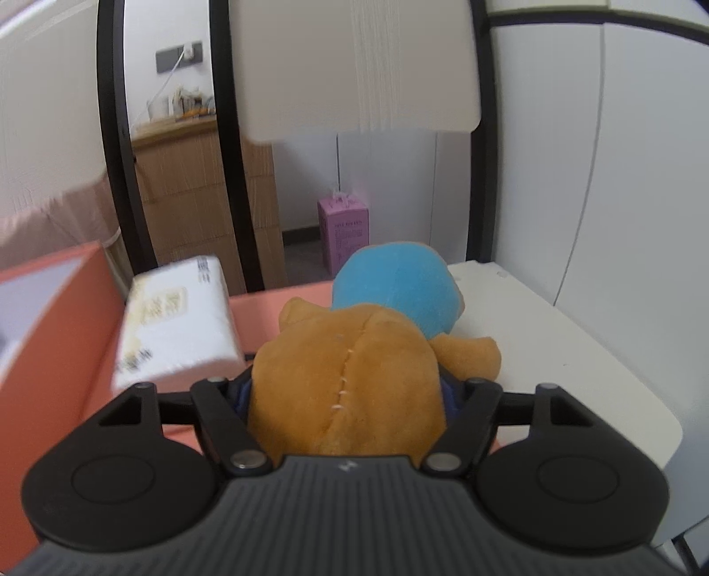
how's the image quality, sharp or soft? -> A bit soft and hazy
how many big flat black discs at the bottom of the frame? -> There are two, one on each side.
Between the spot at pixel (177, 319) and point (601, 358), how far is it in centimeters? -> 39.0 cm.
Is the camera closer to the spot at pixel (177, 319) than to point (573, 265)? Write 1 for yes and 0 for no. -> 1
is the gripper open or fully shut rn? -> Open, fingers apart
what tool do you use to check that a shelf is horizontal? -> A spirit level
